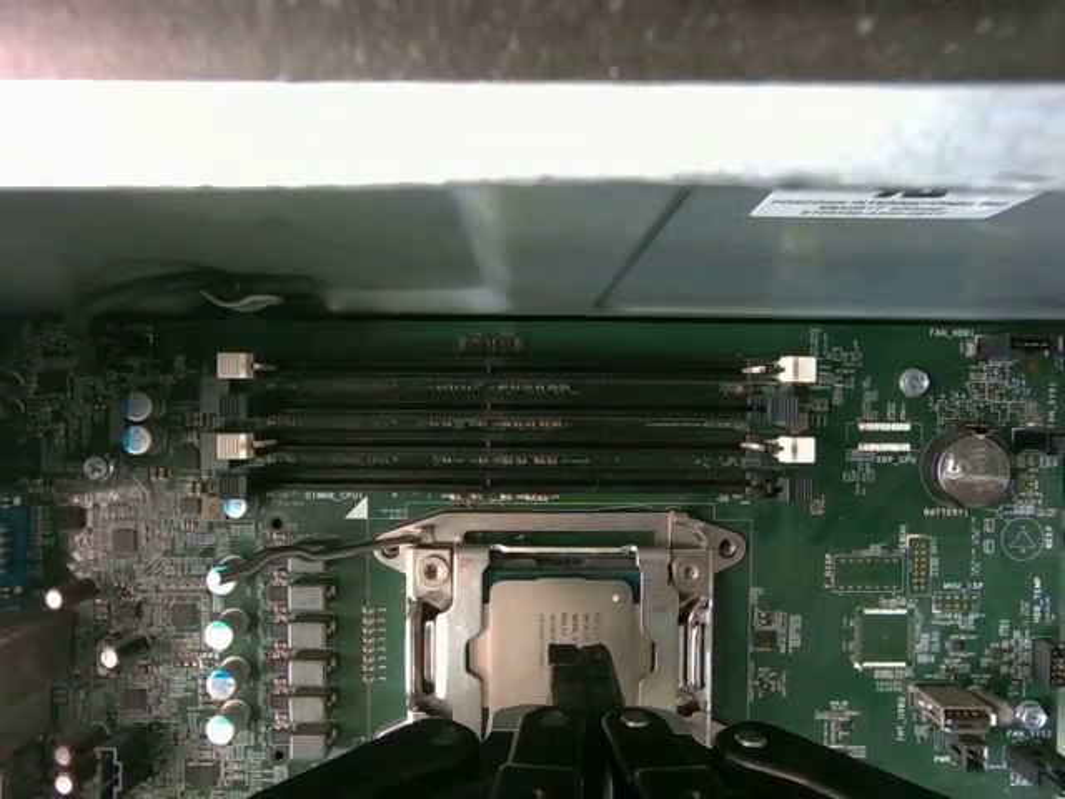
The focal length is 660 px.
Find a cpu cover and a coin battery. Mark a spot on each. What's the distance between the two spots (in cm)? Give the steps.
Cpu cover: pixel (440, 635), depth ≈ 17.7 cm
Coin battery: pixel (965, 468), depth ≈ 17.9 cm
Gap in the image plane ≈ 15.1 cm
Depth gap = 17.9 − 17.7 = 0.2 cm
Distance = √(gap in the image plane² + depth gap²) = √(15.1² + 0.2²) = 15.1 cm
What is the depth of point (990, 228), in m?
0.089
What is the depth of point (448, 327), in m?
0.182
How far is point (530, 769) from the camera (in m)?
0.090
